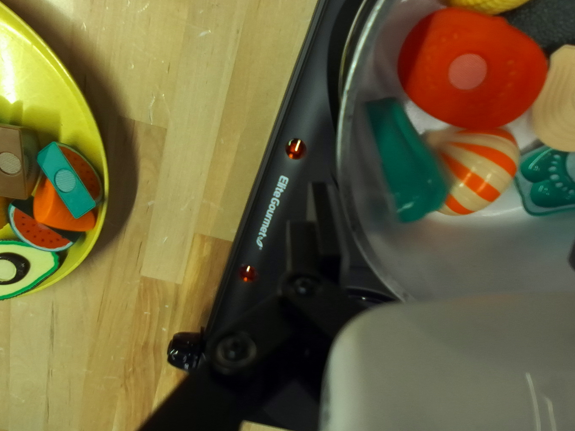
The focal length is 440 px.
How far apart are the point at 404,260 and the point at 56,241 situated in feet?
0.852

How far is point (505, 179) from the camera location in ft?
0.715

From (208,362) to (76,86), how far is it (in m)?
0.238

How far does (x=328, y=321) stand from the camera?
9.3 centimetres

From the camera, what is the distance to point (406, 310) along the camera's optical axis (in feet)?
0.254

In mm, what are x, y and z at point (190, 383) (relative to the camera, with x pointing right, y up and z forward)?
(-20, -34, 89)

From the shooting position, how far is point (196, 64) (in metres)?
0.291

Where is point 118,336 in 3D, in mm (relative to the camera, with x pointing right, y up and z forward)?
(-157, -113, 404)

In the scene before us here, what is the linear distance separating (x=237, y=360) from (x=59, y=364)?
0.406 m

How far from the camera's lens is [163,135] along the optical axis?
313 millimetres

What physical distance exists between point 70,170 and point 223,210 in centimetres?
11.3

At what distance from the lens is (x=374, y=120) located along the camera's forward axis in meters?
0.206

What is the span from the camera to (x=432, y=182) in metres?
0.200

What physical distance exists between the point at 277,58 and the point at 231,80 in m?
0.035

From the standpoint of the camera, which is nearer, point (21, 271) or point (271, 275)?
point (271, 275)

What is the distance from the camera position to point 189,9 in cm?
27.4

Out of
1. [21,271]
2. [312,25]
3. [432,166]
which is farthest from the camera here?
[21,271]

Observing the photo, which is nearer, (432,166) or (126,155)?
(432,166)

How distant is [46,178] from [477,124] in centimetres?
27.7

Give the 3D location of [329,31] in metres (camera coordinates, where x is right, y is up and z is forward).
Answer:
(0.022, 0.097, 0.231)

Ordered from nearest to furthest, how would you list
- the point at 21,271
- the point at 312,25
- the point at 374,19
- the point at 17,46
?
the point at 374,19, the point at 312,25, the point at 17,46, the point at 21,271

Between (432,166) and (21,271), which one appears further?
(21,271)

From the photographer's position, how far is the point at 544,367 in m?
0.067
